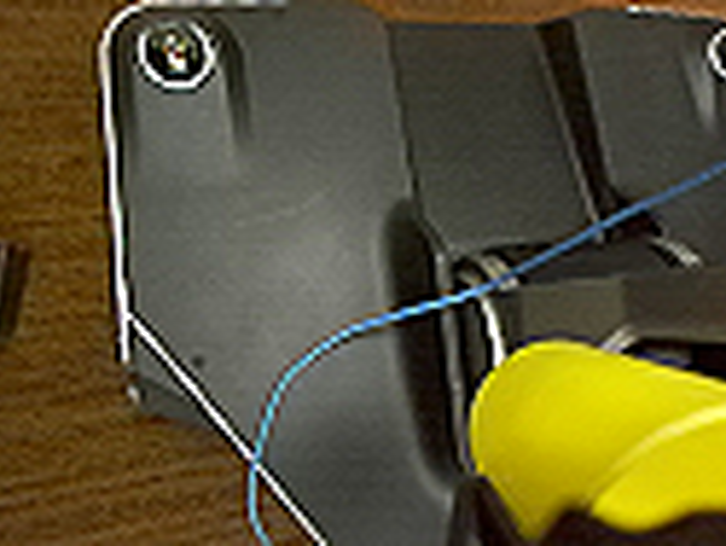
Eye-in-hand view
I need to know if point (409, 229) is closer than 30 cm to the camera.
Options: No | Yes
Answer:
No
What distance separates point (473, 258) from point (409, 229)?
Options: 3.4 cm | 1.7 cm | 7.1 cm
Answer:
7.1 cm
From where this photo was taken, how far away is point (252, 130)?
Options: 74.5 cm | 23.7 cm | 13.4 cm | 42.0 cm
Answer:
42.0 cm
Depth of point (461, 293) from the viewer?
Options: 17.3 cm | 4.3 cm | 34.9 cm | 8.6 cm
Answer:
34.9 cm
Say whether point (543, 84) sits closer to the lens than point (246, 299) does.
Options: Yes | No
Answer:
No
